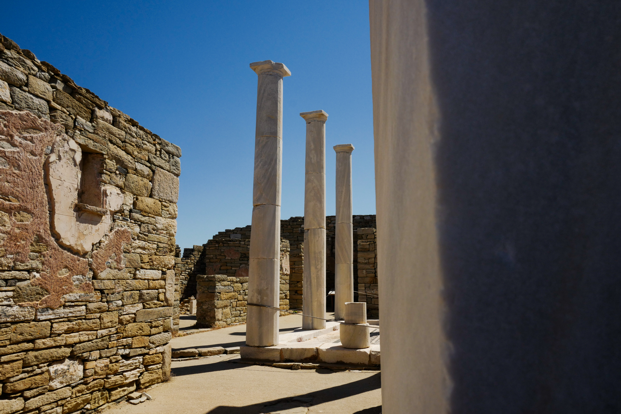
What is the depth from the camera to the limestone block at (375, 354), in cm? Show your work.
Edge pixels: (375, 345), (375, 365)
Actual span across the view ≈ 35.5 cm
Span in pixels = 365 - 345 = 20 px
Focal length ≈ 400 px
Depth = focal length × actual span / span in pixels = 400 × 35.5 / 20 = 710.0 cm
